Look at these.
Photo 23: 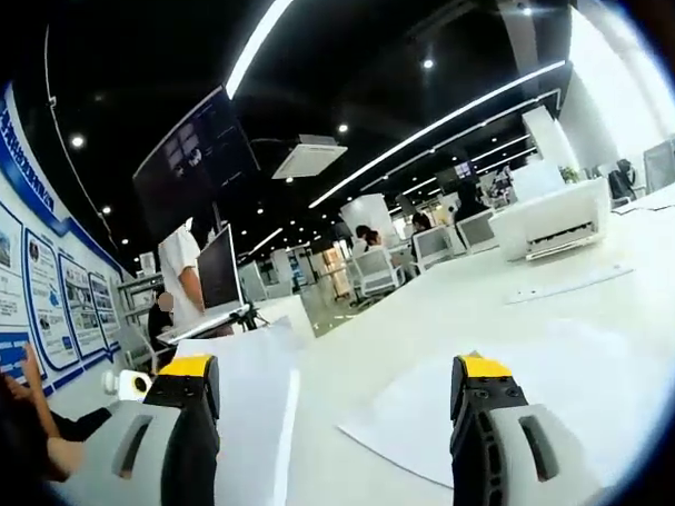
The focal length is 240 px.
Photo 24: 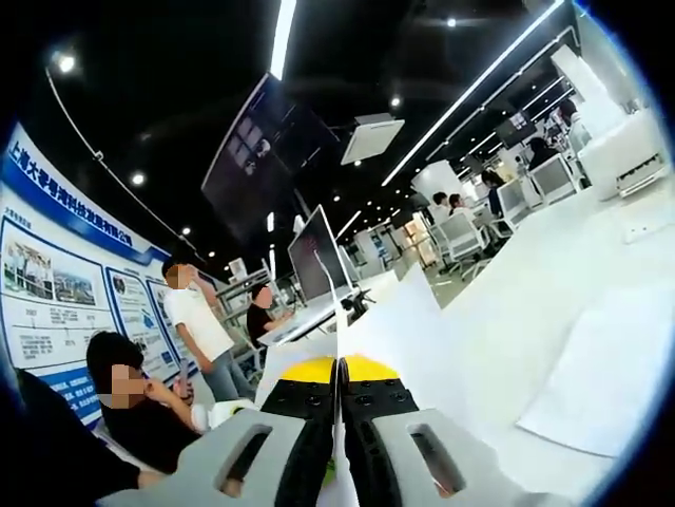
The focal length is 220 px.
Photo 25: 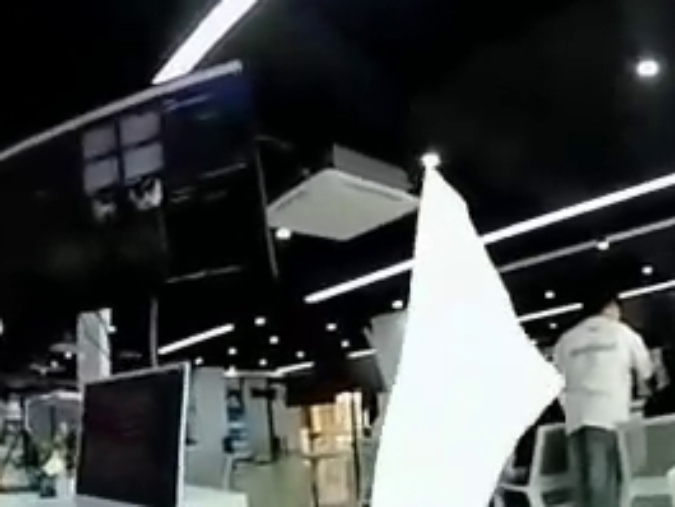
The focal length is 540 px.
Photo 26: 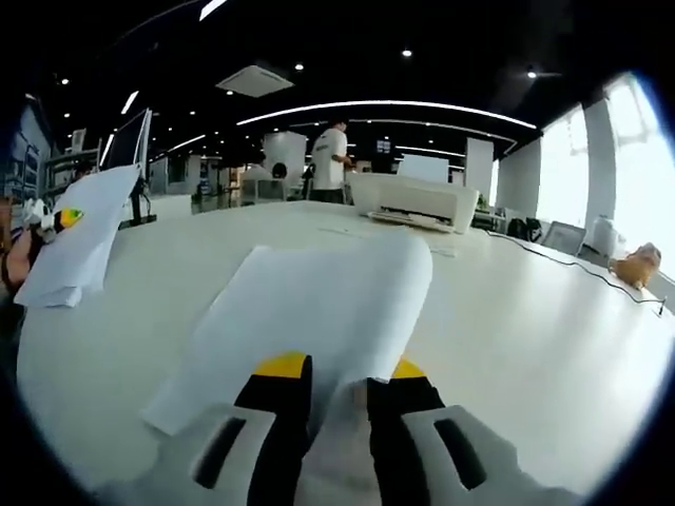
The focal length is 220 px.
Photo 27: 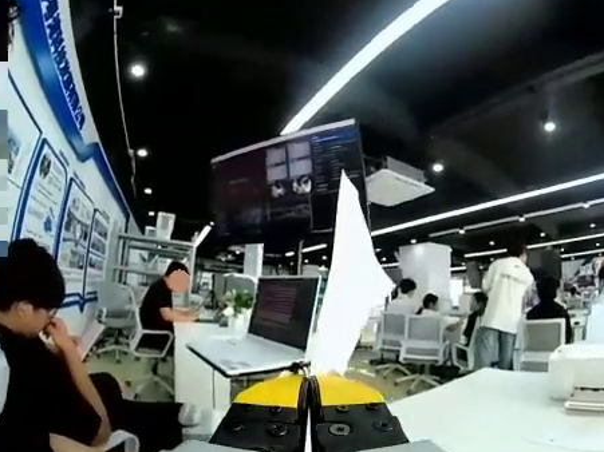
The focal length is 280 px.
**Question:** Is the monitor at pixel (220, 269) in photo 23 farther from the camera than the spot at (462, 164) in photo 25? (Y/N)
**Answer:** N.

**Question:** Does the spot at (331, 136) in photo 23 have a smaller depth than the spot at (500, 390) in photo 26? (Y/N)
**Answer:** N.

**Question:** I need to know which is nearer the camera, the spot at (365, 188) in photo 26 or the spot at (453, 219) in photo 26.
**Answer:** The spot at (453, 219) in photo 26.

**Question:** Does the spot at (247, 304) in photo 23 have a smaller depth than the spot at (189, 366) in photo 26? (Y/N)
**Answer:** N.

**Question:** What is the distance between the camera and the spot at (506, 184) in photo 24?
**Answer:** 1.86m.

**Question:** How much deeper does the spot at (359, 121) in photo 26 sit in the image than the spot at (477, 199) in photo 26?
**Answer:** 4.38m.

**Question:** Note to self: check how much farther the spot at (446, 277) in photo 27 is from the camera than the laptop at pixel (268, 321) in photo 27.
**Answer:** 4.55m.

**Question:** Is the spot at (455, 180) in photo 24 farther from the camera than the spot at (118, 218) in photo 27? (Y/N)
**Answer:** Y.

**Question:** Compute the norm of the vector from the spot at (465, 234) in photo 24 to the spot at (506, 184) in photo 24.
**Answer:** 0.80m.

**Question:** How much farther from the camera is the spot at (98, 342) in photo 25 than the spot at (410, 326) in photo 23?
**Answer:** 2.92m.

